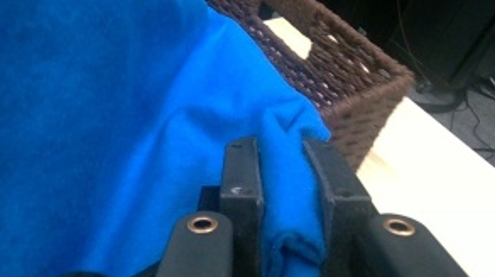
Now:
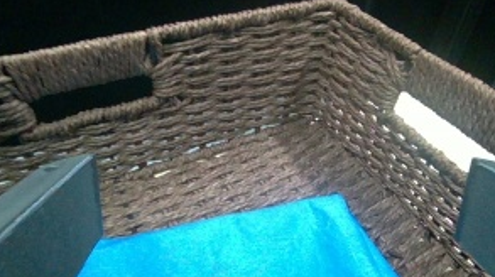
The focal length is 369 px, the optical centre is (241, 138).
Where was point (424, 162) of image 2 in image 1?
[274, 50]
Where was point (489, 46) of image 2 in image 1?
[389, 3]
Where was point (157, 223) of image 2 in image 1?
hidden
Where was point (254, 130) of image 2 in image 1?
hidden
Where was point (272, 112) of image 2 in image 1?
hidden
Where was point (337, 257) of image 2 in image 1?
hidden
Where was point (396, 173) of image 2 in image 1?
hidden
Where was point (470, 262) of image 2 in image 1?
hidden
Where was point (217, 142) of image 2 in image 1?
hidden
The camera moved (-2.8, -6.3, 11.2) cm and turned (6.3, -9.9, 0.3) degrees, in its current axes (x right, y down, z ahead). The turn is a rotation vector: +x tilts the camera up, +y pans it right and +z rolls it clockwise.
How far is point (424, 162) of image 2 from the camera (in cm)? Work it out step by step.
Match in image 1: (274, 50)
Lens distortion: small
Without the rotation = (274, 50) rotated by (-6.3, 9.9, -0.3) degrees = (338, 90)
Parallax in x = 338 - 424 = -86 px
Pixels from centre = 338 - 241 = 97 px
Depth = (focal length * move right - pixels from centre * move ahead) / parallax = (369 * (-2.8) - 97 * 11.2) / (-86) = (-1033.2 - 1086.4) / (-86) = -2119.6 / (-86) = 24.6 cm
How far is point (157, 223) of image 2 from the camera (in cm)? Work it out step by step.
Match in image 1: hidden, so can't triangulate
Depth: about 26.5 cm
